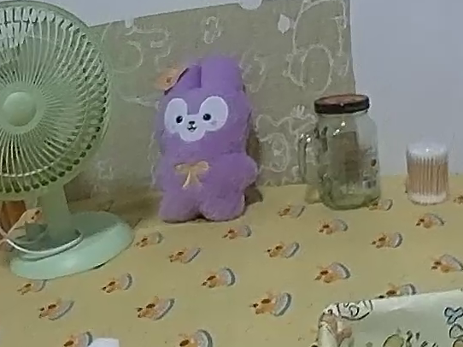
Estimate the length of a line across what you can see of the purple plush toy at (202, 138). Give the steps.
True size ≈ 12.1 cm
Endpoints: (158, 139), (247, 137)
Apparent size = √((247 - 158)² + (139 - 137)²) = 89 px
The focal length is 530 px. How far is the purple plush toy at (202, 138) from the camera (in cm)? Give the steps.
Distance from the camera = focal length × true size / apparent size = 530 × 12.1 / 89 = 72.1 cm
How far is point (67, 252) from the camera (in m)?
0.603
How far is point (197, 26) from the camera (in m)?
0.711
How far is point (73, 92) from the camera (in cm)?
51.4
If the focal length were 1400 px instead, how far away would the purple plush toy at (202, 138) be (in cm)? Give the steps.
Distance from the camera = focal length × true size / apparent size = 1400 × 12.1 / 89 = 190.3 cm
